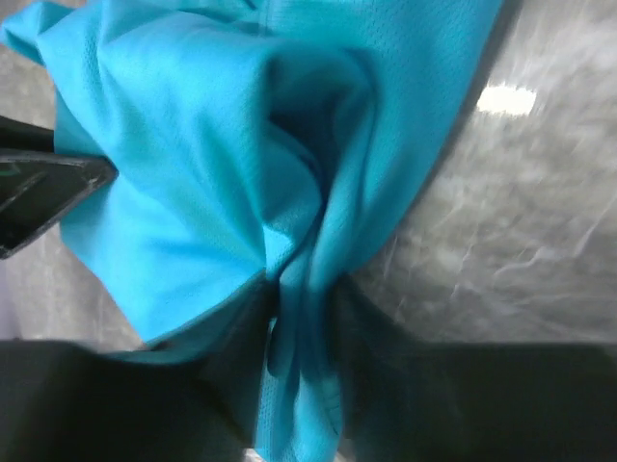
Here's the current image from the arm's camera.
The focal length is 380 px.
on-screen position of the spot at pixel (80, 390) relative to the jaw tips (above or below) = below
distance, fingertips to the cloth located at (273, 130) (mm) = 60
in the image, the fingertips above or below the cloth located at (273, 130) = below
